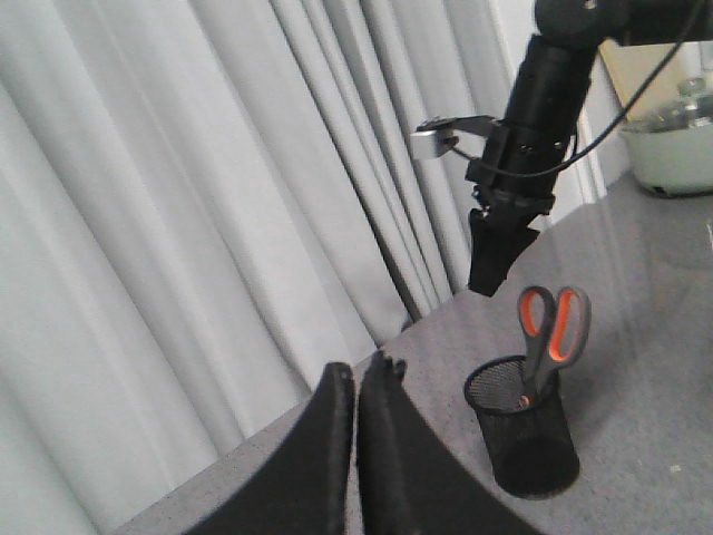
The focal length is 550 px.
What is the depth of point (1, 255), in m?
0.585
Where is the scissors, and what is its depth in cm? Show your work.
Pixel: (546, 357)
Edges: (526, 346), (584, 345)
Span in pixels = sqrt((584 - 526)^2 + (346 - 345)^2) = 58 px
Actual span: about 5.6 cm
Distance = focal length * actual span / span in pixels = 550 * 5.6 / 58 = 53.1 cm
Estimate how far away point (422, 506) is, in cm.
6.6
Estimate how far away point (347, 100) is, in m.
0.834
